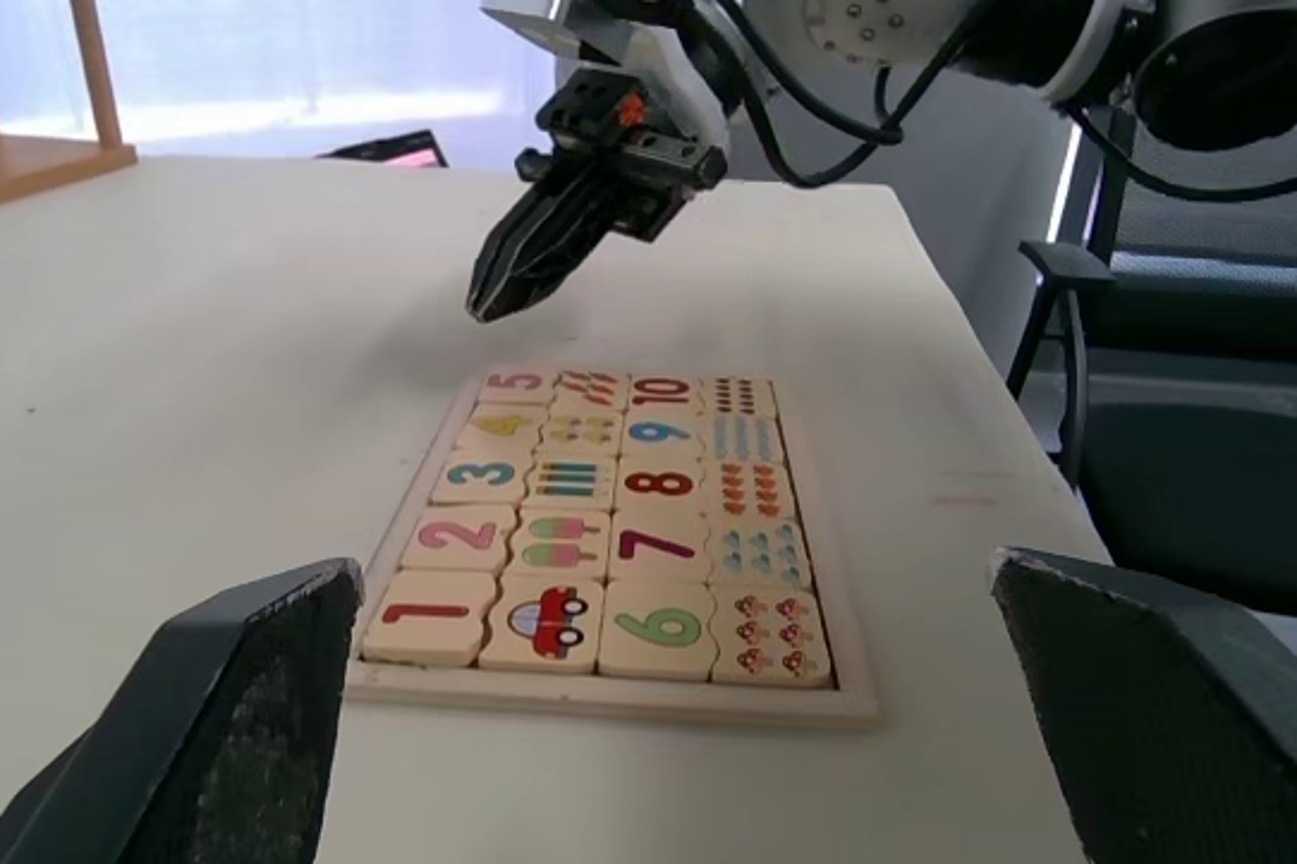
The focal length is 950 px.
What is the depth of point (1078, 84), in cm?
37.3
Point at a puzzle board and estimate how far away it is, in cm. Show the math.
Position in the image: (609, 546)
Opposite edges: (387, 534), (837, 553)
Apparent size = √((837 - 387)² + (553 - 534)²) = 450 px
Physical size ≈ 12.9 cm
Distance from the camera = focal length × physical size / apparent size = 950 × 12.9 / 450 = 27.2 cm
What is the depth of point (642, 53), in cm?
34.0
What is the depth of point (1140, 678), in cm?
7.6
